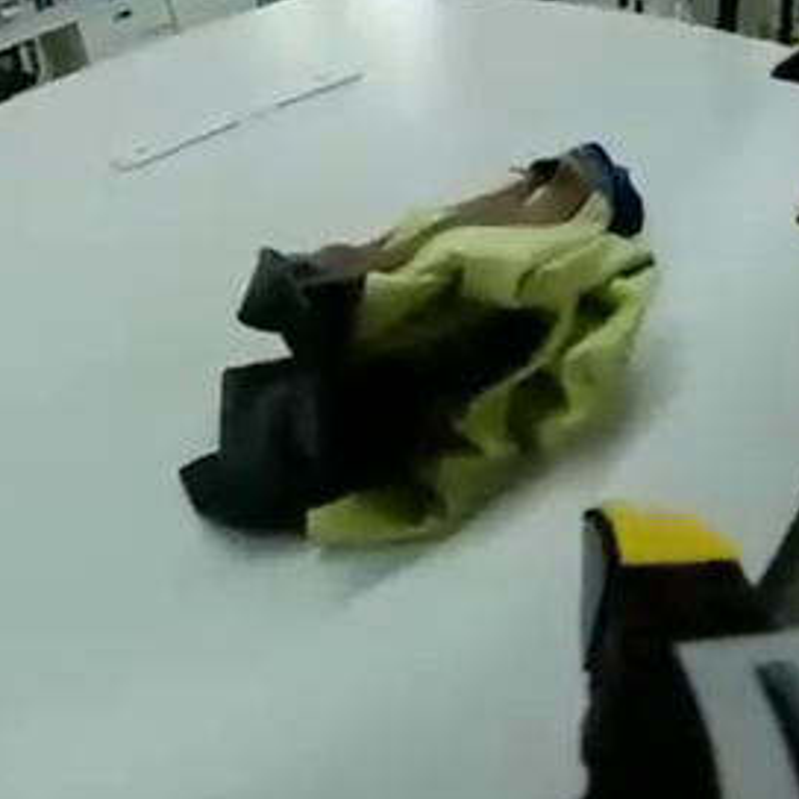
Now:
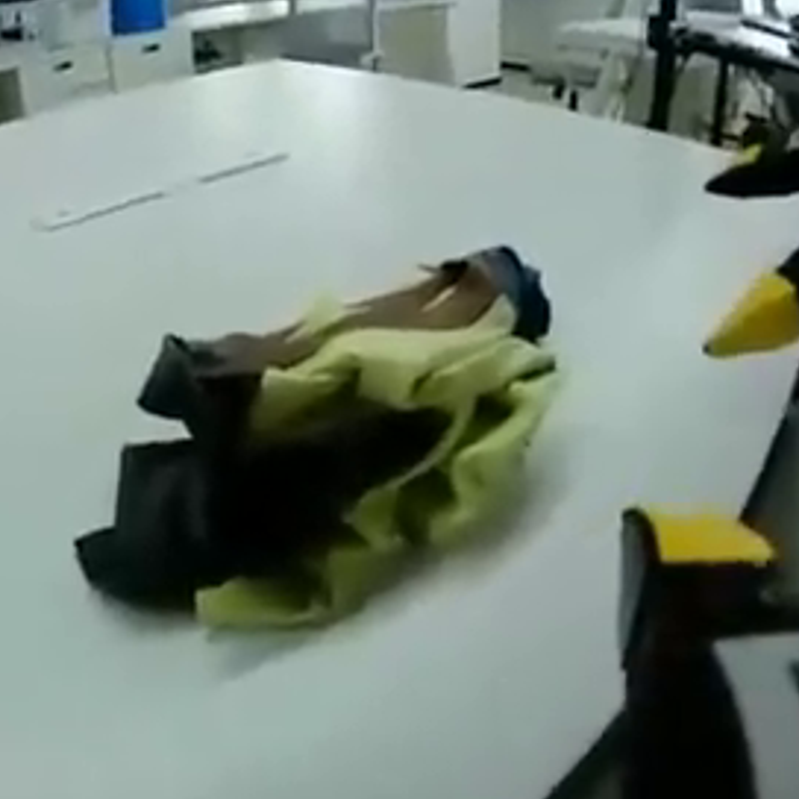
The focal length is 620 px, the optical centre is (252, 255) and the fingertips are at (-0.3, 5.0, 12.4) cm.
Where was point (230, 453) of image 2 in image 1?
[336, 364]
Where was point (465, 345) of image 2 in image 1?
[565, 241]
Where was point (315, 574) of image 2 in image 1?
[428, 484]
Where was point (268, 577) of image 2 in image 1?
[381, 490]
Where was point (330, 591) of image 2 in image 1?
[444, 502]
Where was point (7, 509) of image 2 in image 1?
[102, 453]
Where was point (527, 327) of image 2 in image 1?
[622, 224]
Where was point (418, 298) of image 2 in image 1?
[512, 197]
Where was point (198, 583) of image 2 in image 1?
[308, 502]
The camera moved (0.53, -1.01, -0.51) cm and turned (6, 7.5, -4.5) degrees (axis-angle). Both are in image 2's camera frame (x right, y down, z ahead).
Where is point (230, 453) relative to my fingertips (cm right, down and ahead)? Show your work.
In image 1: (336, 364)
Lens distortion: too large to triangulate
Depth by eye: about 20.2 cm
Right of the camera: about -0.8 cm
Down from the camera: about 6.7 cm
Offset = (right, down, depth) - fingertips = (-0.8, 6.7, 20.2) - (-0.3, 5.0, 12.4) = (-0.5, 1.7, 7.8) cm
If I closed now, would that point be between the fingertips? no
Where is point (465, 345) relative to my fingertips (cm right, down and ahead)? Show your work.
In image 1: (565, 241)
Lens distortion: too large to triangulate
Depth by eye: about 24.2 cm
Right of the camera: about 8.7 cm
Down from the camera: about 3.7 cm
Offset = (right, down, depth) - fingertips = (8.7, 3.7, 24.2) - (-0.3, 5.0, 12.4) = (9.0, -1.3, 11.8) cm
If I closed now, would that point be between the fingertips? no
